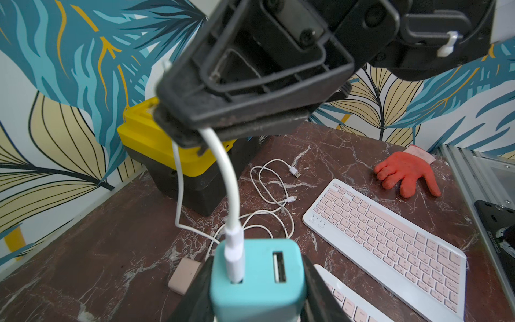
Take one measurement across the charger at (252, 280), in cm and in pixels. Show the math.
Actual size ≈ 3.8 cm
Edges: (210, 280), (304, 280)
Apparent size = 304 − 210 = 94 px
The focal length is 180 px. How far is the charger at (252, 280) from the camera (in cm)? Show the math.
Depth = focal length × actual size / apparent size = 180 × 3.8 / 94 = 7.3 cm
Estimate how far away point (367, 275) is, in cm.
29.3
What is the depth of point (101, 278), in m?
0.280
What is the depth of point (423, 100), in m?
0.520
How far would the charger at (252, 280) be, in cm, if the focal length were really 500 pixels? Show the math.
Depth = focal length × actual size / apparent size = 500 × 3.8 / 94 = 20.2 cm
